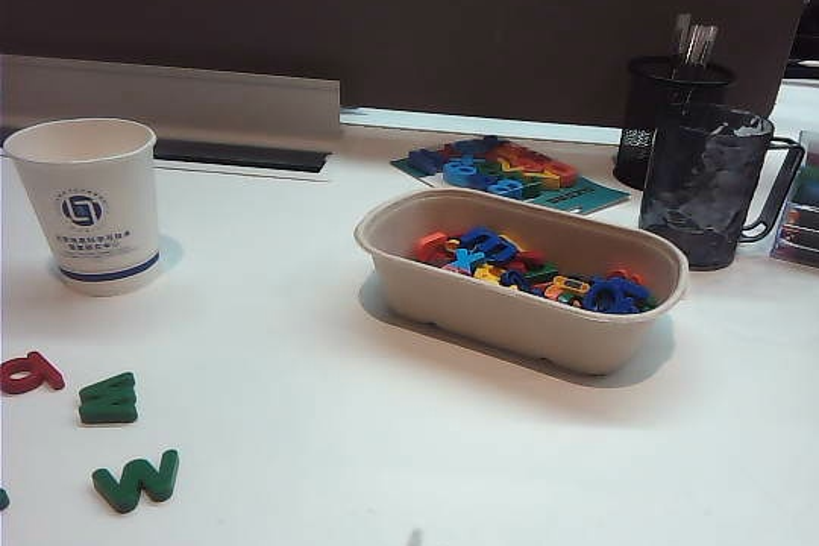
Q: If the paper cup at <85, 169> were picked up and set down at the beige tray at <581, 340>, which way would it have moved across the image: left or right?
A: Right
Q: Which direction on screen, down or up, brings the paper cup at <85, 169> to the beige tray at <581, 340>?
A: Down
